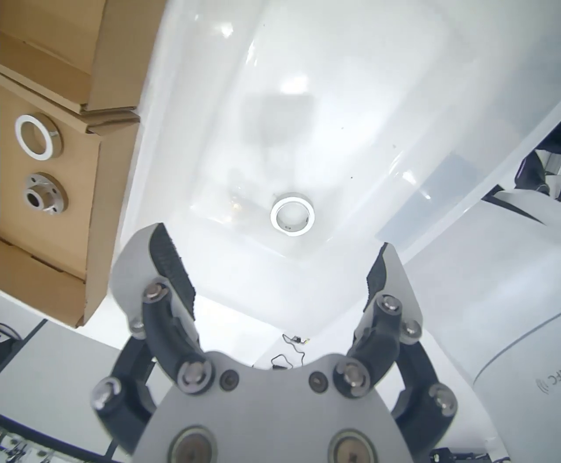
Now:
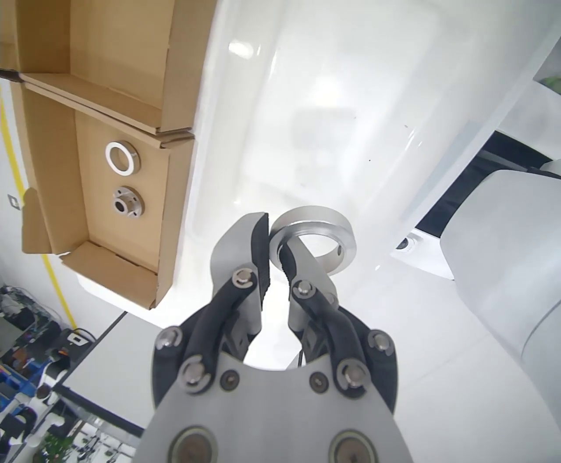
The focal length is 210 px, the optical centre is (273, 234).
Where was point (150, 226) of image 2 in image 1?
[76, 226]
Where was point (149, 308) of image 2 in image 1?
[75, 325]
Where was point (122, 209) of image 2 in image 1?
[36, 204]
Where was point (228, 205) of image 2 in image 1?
[181, 210]
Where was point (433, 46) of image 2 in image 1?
[436, 64]
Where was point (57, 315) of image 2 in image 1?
out of view
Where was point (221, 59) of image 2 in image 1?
[184, 26]
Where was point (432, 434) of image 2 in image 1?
hidden
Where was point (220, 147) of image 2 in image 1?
[174, 138]
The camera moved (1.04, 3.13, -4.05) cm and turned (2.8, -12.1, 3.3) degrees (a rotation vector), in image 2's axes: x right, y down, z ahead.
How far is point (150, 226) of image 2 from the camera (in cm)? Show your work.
Match in image 1: (76, 226)
Lens distortion: too large to triangulate
Depth ≈ 36.9 cm
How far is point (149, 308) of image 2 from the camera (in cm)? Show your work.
Match in image 1: (75, 325)
Lens distortion: too large to triangulate
Depth ≈ 38.9 cm
